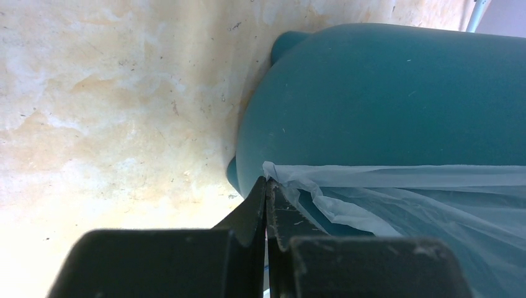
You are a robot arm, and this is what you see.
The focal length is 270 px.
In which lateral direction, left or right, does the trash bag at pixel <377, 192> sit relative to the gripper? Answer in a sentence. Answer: The lateral correction needed for the trash bag at pixel <377, 192> is to the right.
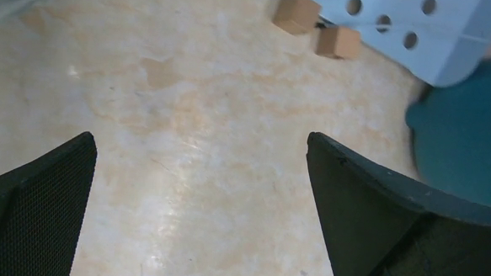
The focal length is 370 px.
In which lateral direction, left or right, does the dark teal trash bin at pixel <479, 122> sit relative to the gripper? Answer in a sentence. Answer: The lateral correction needed for the dark teal trash bin at pixel <479, 122> is to the right.
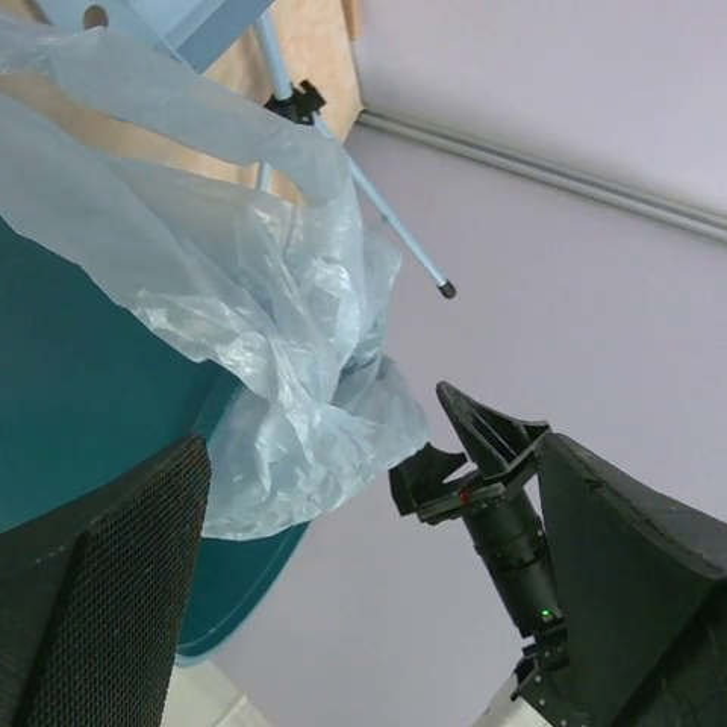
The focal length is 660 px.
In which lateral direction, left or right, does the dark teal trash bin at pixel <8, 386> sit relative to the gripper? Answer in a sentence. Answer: The lateral correction needed for the dark teal trash bin at pixel <8, 386> is to the left.
